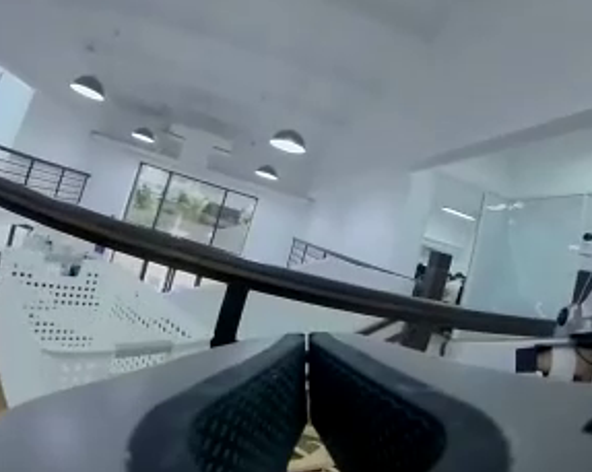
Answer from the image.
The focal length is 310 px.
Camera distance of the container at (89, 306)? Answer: 61 centimetres.
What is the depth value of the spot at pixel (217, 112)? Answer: The depth is 599 centimetres.
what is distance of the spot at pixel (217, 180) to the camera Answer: Roughly 633 centimetres from the viewpoint.
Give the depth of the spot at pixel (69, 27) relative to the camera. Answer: Somewhere near 384 centimetres.
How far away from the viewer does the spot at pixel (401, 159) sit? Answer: 349 centimetres.
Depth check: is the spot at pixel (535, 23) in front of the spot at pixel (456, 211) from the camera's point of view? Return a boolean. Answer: true
